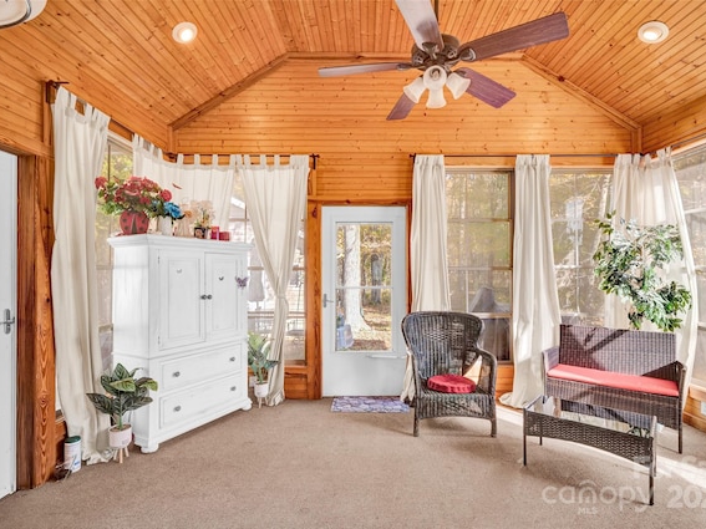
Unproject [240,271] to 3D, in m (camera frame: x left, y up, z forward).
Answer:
(0.96, -0.06, 3.53)

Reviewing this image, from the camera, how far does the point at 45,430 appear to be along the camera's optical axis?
253cm

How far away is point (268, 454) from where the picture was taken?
2837 mm

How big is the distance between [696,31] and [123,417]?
4.86 metres

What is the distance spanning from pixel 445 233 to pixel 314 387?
199 centimetres

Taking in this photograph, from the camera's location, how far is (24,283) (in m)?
2.45

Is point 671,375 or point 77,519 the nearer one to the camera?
point 77,519

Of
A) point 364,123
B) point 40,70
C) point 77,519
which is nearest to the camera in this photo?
point 77,519

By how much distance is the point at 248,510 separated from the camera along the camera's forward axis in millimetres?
2196

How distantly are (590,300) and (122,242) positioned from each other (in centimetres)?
417

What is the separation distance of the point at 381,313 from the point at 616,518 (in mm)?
2457

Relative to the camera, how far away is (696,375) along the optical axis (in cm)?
334

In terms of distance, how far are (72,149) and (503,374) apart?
4.00m

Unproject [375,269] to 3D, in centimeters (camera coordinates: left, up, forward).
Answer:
(-23, -5, 412)

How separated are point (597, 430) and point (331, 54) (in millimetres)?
3873

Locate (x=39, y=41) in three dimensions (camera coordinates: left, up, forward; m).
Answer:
(1.91, 1.36, 2.54)

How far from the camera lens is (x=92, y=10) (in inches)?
103

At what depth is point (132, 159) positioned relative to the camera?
3533 mm

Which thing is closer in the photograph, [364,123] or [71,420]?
[71,420]

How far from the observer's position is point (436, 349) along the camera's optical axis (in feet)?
11.6

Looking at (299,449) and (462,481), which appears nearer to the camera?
(462,481)

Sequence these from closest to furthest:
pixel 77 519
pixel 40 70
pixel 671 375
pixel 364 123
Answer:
pixel 77 519 < pixel 40 70 < pixel 671 375 < pixel 364 123

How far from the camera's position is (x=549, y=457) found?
8.91 ft
